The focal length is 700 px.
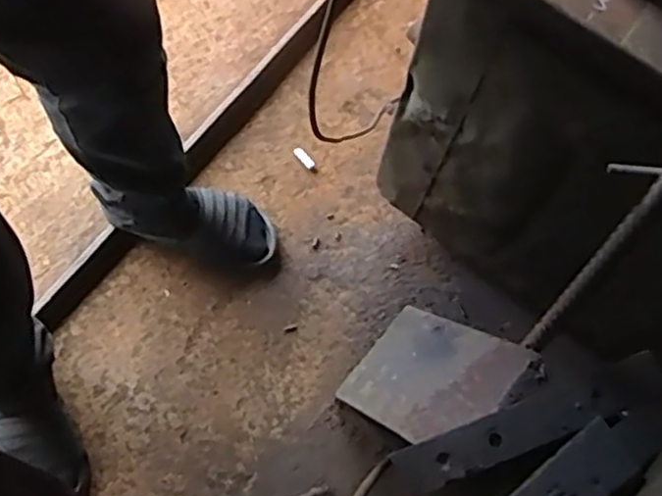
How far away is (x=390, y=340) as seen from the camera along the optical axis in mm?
870

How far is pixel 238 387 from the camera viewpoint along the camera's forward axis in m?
0.955

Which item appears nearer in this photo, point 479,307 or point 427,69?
point 427,69

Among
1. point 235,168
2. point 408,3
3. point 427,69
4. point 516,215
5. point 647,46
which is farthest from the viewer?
point 408,3

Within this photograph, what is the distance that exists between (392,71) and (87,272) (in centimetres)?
57.2

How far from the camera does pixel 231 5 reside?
1.215 metres

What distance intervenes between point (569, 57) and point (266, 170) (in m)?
0.572

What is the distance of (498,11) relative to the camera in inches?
23.69

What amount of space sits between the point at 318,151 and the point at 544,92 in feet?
1.629

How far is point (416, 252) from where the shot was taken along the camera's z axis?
103.0cm

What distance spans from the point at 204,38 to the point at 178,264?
41.5 centimetres

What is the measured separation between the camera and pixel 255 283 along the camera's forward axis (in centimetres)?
101.2

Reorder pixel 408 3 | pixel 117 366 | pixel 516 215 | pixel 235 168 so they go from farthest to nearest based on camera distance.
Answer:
pixel 408 3
pixel 235 168
pixel 117 366
pixel 516 215

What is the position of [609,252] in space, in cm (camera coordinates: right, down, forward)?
(24.9, 0.4, 62.0)

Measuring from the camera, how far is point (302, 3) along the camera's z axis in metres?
1.218

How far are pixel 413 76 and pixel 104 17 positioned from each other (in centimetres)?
32.4

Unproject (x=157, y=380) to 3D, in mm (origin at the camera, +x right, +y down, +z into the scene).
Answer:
(-236, 181, 953)

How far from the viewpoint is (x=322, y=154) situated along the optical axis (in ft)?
3.577

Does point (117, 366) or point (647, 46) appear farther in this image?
point (117, 366)

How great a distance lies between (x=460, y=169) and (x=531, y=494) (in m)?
0.364

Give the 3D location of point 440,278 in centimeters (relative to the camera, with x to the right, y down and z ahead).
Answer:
(16.0, 4.5, 101.8)

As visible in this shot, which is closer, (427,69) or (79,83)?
(79,83)

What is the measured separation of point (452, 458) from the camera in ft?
2.221
